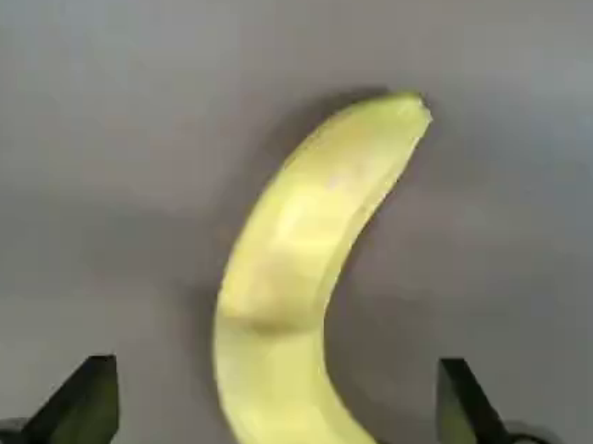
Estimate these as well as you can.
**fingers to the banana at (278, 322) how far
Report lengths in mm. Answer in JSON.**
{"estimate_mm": 37}

